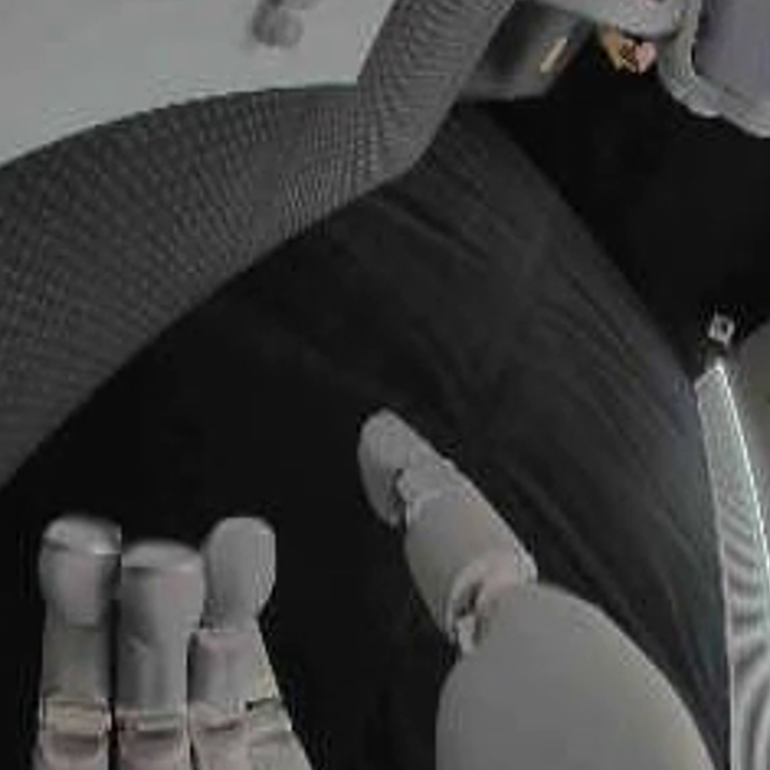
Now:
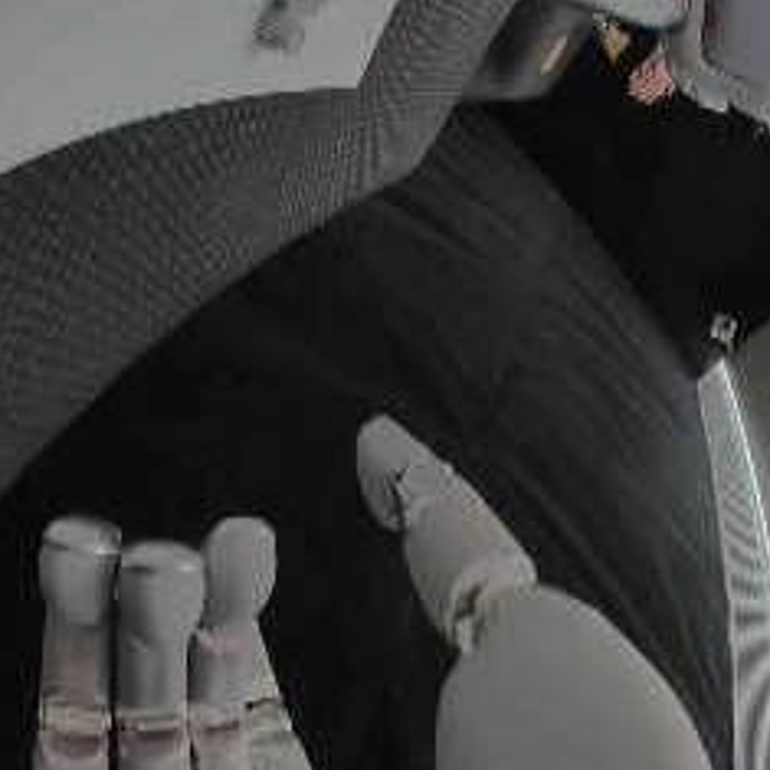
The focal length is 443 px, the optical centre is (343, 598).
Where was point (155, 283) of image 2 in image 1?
[150, 280]
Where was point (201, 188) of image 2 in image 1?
[197, 184]
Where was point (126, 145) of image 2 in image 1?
[119, 141]
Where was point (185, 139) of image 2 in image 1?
[179, 134]
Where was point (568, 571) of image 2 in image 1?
[568, 569]
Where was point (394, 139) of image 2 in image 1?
[393, 136]
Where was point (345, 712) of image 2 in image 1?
[342, 712]
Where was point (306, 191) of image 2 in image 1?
[304, 188]
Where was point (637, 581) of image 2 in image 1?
[635, 581]
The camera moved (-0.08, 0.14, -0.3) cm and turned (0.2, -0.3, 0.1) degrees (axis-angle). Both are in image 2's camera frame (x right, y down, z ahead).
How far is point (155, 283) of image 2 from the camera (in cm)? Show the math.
Same point in image 1: (150, 280)
Lens distortion: too large to triangulate
Depth by eye ≈ 24.9 cm
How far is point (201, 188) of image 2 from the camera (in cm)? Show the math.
Same point in image 1: (197, 184)
Lens distortion: too large to triangulate
Depth by eye ≈ 22.1 cm
